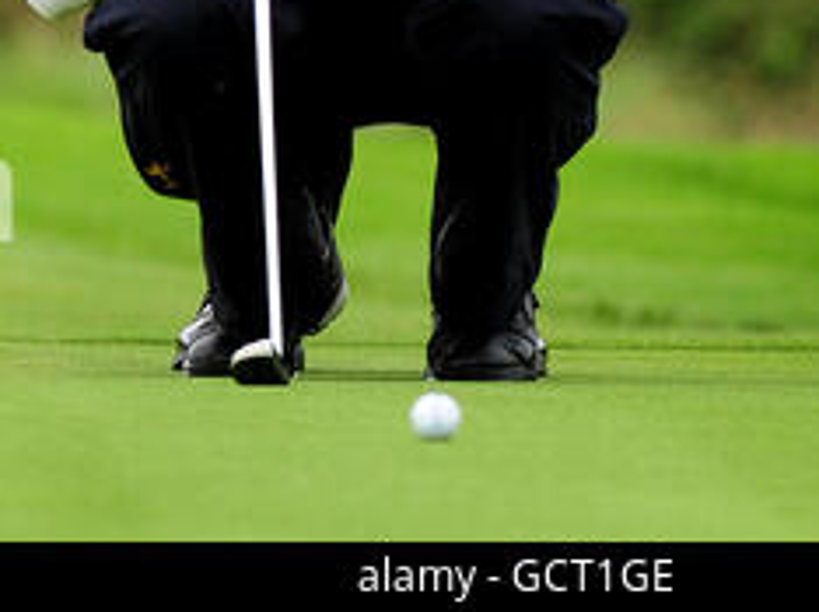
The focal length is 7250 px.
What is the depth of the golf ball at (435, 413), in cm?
695.7
